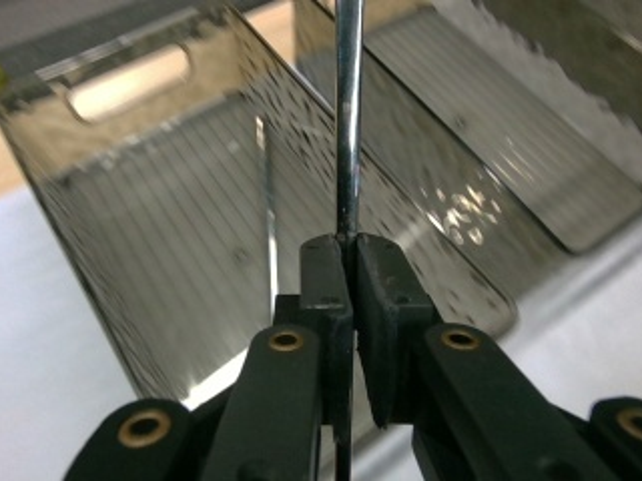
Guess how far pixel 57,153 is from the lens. The depth is 291 mm.
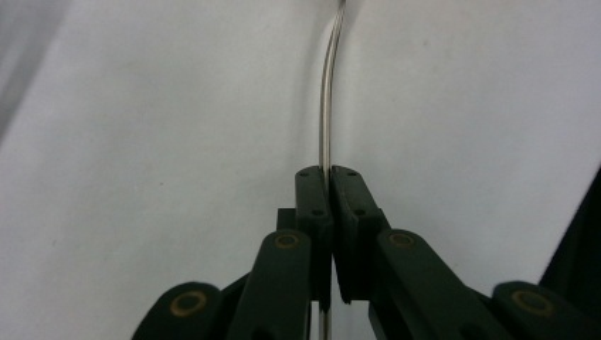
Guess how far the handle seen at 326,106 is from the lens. The depth is 122 mm.
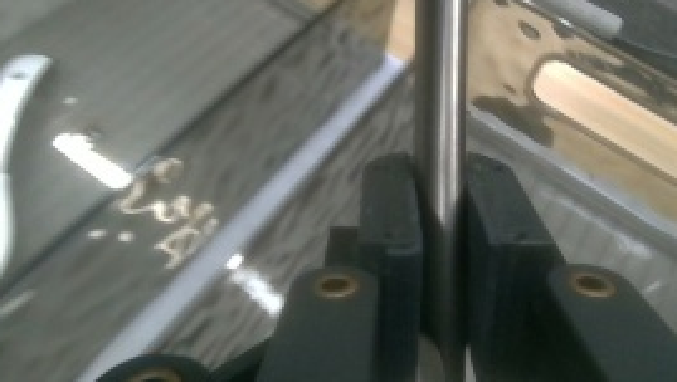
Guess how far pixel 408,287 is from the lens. The depth is 75 mm.
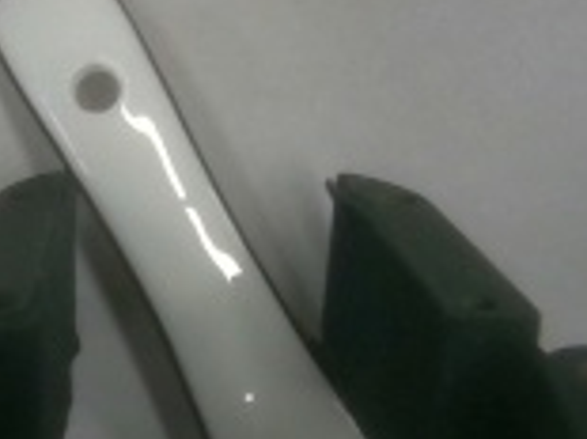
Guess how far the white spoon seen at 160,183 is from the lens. The depth is 100 mm.
